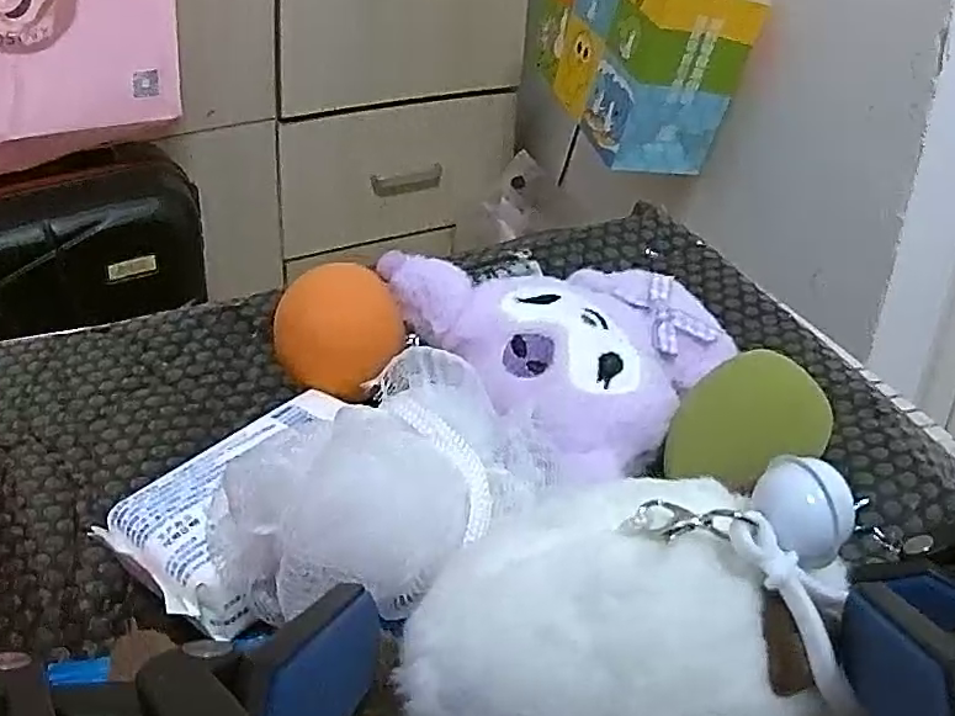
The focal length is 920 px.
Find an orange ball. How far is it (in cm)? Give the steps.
Position in the image: (340, 330)
Edge pixels: (292, 383), (377, 276)
Apparent size = √((377 - 292)² + (383 - 276)²) = 137 px
Physical size ≈ 4.0 cm
Depth = focal length · physical size / apparent size = 920 · 4.0 / 137 = 26.9 cm
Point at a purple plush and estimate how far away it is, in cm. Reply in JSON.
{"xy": [564, 370], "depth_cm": 25.0}
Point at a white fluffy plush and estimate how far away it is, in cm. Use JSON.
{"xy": [615, 678], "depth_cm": 13.8}
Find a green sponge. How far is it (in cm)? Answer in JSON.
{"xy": [749, 403], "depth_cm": 24.2}
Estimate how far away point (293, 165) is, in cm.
106.2
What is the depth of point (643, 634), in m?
0.141
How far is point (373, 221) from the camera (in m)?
1.178
